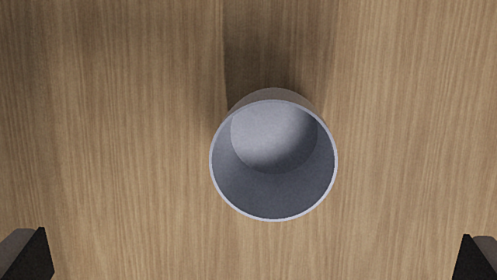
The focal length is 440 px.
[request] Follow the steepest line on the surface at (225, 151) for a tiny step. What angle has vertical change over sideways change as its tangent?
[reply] ~84 deg
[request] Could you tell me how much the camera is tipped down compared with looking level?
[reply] ~73 deg
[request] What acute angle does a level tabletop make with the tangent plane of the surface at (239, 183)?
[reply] ~87 deg
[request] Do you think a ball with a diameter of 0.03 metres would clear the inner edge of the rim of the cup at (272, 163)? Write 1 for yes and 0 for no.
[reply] 1
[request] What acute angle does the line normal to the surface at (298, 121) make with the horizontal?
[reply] ~90 deg
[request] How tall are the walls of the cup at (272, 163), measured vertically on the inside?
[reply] ~0.04 metres
